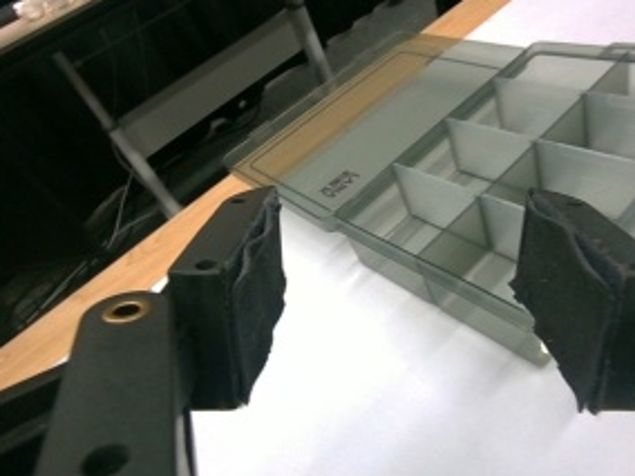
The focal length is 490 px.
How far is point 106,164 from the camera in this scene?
1.925 m

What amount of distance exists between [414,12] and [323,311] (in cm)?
260.6

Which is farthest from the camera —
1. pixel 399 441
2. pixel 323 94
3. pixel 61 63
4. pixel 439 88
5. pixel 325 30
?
pixel 325 30

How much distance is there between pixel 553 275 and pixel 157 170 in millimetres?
2147

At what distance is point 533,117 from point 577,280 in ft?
0.820

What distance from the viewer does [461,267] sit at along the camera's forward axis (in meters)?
0.247

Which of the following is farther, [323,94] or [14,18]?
[14,18]

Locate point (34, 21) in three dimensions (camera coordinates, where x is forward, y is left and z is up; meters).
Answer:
(1.061, 0.575, 0.444)

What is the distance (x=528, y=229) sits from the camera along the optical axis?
0.103 meters

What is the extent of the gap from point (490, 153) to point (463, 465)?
0.579ft

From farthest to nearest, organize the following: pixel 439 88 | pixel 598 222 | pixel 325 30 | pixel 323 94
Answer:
pixel 325 30, pixel 323 94, pixel 439 88, pixel 598 222

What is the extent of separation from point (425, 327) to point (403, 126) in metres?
0.194

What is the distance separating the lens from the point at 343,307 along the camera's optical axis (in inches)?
10.83

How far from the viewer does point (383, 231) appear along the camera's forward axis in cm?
30.2

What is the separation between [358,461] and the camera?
20.7 cm

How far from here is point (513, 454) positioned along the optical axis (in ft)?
0.599

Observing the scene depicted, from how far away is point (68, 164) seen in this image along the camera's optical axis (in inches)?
72.65

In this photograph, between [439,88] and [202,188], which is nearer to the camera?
[439,88]

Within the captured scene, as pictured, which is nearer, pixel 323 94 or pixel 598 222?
pixel 598 222

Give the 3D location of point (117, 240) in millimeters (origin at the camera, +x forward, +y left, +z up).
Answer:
(1808, 705, -9)

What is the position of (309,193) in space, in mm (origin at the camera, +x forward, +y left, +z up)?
(320, 4, 29)

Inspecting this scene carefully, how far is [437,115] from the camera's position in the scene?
0.373m

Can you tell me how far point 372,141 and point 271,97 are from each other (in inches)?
76.83
